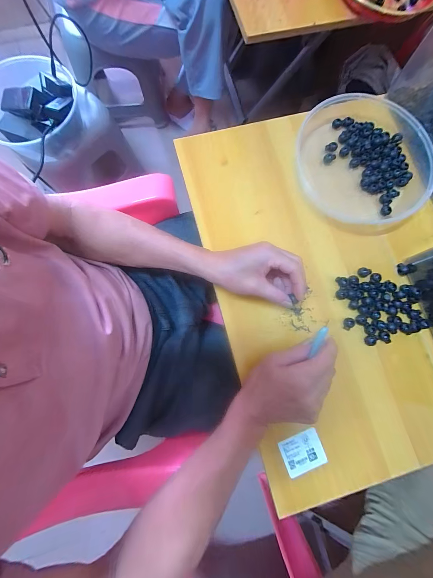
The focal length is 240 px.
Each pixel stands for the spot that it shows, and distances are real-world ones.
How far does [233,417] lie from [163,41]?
2.870 feet

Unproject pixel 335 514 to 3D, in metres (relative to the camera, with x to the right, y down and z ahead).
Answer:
(0.353, 0.668, 0.780)

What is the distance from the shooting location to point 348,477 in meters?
0.374

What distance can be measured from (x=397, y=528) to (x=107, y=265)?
2.644 feet

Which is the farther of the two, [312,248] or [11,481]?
[312,248]

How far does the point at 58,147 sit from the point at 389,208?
731mm

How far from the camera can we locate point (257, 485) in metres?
0.818

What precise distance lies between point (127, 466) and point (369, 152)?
639 mm

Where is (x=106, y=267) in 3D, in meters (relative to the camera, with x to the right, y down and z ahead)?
(-0.171, -0.035, 0.366)

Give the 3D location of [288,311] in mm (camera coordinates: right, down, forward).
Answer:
(113, 34, 385)

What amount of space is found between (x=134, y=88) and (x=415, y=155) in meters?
1.178

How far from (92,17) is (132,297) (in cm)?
72.4

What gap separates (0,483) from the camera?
0.633 ft

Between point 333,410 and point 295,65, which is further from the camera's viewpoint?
point 295,65

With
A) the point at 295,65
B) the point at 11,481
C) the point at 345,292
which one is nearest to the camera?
the point at 11,481

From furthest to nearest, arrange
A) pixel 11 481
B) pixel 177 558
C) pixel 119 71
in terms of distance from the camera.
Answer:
1. pixel 119 71
2. pixel 177 558
3. pixel 11 481

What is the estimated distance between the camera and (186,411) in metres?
0.426

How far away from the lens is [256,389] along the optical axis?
0.321m

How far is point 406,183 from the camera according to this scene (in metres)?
0.418

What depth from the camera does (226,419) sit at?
32.9 cm

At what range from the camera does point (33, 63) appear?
531 millimetres

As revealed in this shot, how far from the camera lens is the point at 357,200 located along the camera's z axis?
418mm

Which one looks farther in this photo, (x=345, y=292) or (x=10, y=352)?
(x=345, y=292)
